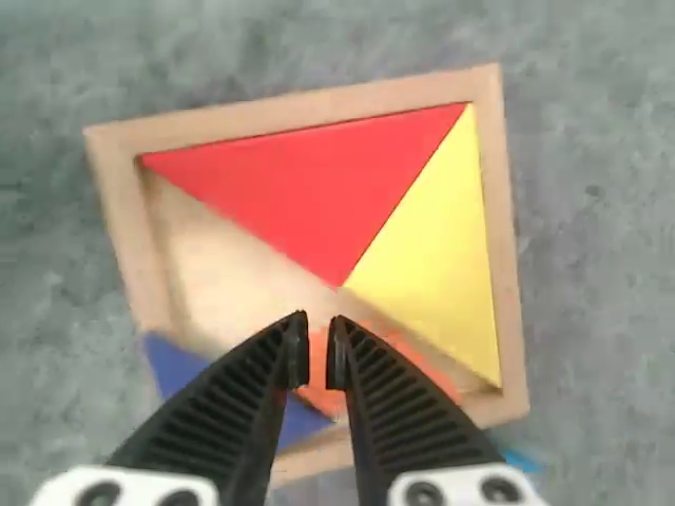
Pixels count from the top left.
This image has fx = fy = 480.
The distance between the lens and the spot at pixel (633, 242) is 7.1in.
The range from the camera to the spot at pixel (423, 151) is 5.9in.
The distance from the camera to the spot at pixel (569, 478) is 7.8in.
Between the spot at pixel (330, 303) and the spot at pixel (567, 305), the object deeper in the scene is the spot at pixel (567, 305).
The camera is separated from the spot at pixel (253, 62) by 5.7in.
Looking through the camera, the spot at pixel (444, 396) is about 3.7in away.
